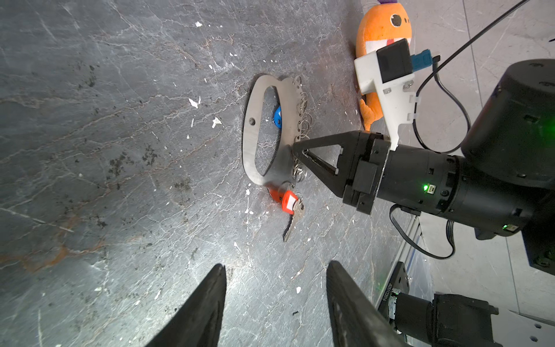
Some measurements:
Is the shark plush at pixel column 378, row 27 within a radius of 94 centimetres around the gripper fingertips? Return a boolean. true
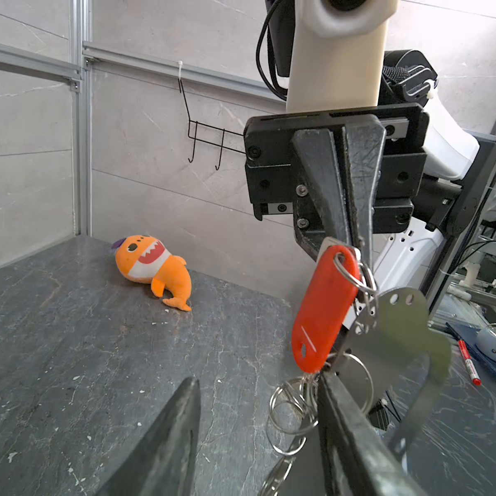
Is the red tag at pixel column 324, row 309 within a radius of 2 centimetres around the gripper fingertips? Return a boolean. false
